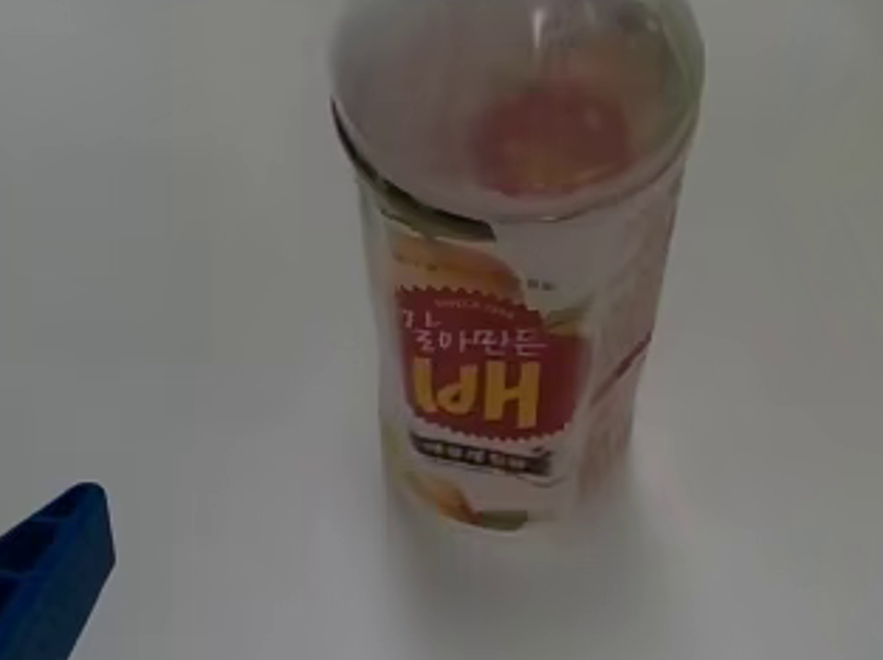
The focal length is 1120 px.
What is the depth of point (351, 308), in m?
0.340
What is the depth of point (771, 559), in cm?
29.2
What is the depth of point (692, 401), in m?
0.322
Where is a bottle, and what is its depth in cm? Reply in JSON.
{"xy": [514, 105], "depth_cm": 17.4}
